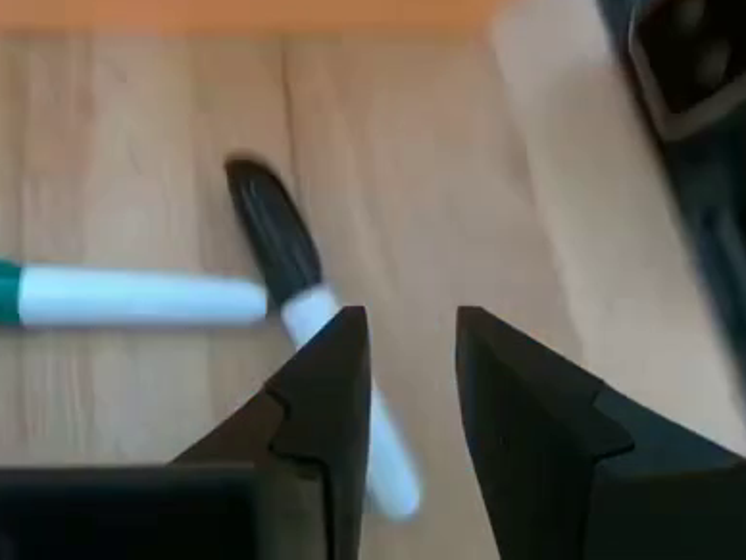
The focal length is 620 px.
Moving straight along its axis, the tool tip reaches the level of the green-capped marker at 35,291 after 15mm.
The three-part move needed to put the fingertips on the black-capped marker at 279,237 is 26mm left, 3mm up and 35mm forward.
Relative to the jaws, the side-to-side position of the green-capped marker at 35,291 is 73mm left.
